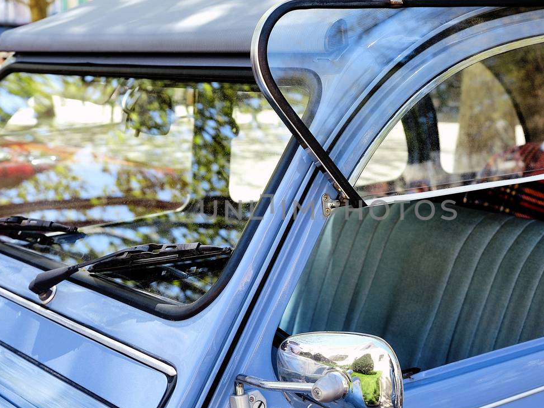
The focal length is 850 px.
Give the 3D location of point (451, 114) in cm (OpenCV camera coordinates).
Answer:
(37, -18, 174)

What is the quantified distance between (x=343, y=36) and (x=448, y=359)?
38.2 inches

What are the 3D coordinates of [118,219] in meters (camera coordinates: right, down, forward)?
(-0.39, 0.04, 2.20)

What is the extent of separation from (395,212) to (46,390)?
3.90ft

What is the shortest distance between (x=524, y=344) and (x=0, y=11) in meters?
64.8

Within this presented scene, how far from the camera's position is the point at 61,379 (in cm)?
161

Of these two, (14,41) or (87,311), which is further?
(14,41)

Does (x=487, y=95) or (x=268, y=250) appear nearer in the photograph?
(x=268, y=250)

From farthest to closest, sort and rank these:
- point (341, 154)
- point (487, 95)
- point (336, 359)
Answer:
point (487, 95)
point (341, 154)
point (336, 359)

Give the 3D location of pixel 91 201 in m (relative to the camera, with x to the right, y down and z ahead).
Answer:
(-0.47, -0.01, 2.28)

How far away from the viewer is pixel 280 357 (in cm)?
135

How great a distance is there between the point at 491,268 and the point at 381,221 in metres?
0.41

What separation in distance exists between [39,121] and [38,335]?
1.00 metres

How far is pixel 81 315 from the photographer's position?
1.69 meters

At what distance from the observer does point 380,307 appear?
2.32 m

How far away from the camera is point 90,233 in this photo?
205 centimetres

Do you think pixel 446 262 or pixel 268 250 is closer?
pixel 268 250

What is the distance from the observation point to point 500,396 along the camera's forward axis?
1.63 m

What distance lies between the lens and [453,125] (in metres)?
1.82

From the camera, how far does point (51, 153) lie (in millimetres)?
2569

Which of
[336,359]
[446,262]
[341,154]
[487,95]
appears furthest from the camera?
[446,262]

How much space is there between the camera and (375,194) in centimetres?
148

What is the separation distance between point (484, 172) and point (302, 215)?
16.5 inches
